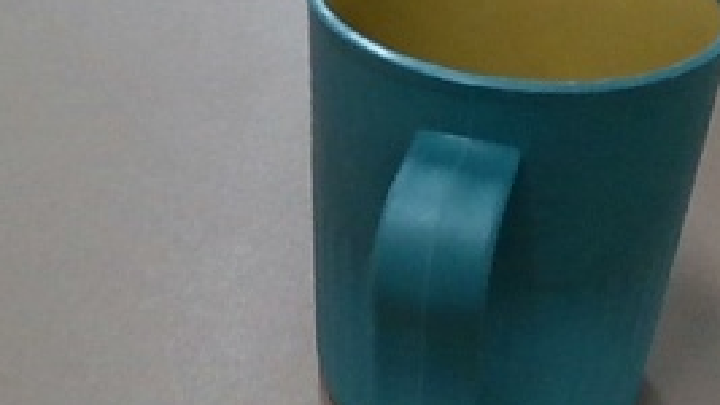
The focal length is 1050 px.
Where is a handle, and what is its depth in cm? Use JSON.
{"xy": [438, 236], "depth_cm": 15.6}
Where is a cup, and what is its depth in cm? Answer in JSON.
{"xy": [521, 357], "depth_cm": 19.4}
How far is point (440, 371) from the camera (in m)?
0.164
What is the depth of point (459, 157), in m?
0.166
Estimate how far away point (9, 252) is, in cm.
26.7
